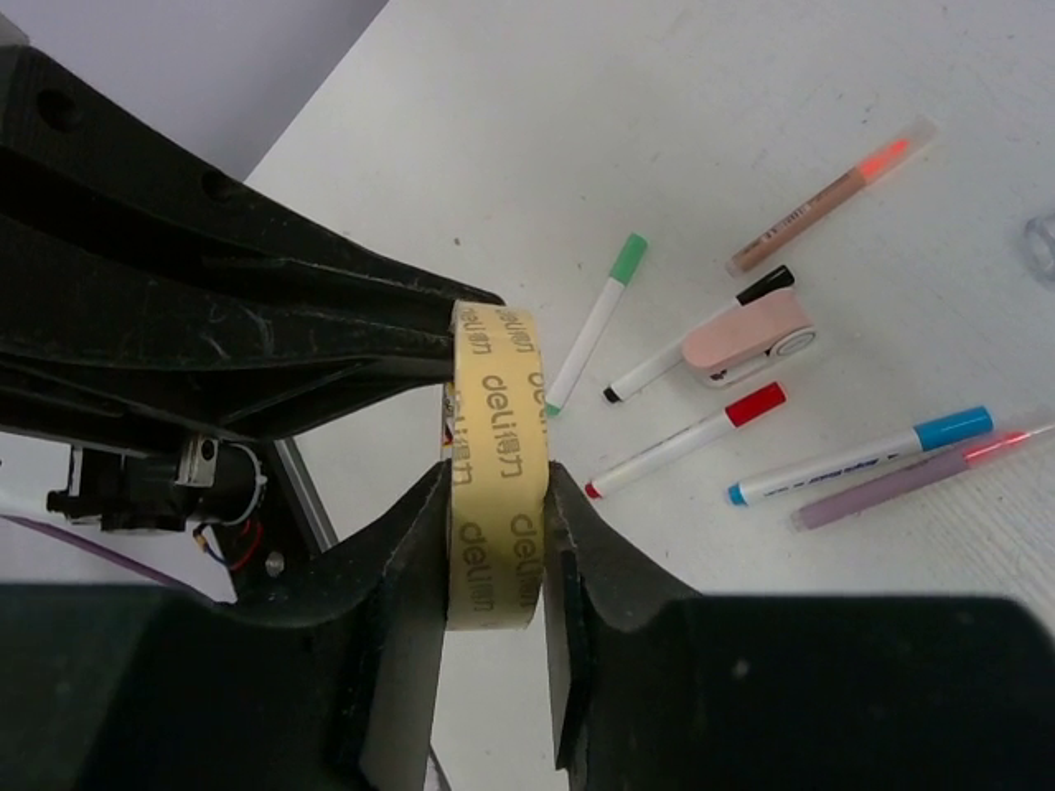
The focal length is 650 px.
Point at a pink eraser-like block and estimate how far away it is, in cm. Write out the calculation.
Location: (742, 333)
Edges: (685, 361), (799, 304)
Span in the image = sqrt((799 - 685)^2 + (361 - 304)^2) = 127 px
Physical span ≈ 6.2 cm
Distance from the camera = focal length * physical span / span in the image = 650 * 6.2 / 127 = 31.7 cm
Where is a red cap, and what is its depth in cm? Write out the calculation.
Location: (770, 396)
Edges: (729, 419), (782, 389)
Span in the image = sqrt((782 - 729)^2 + (419 - 389)^2) = 61 px
Physical span ≈ 3.1 cm
Distance from the camera = focal length * physical span / span in the image = 650 * 3.1 / 61 = 33.0 cm
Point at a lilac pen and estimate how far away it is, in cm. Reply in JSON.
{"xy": [958, 460], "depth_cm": 29.3}
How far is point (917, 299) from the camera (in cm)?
31.9
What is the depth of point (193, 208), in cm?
13.9
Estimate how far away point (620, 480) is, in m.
0.375
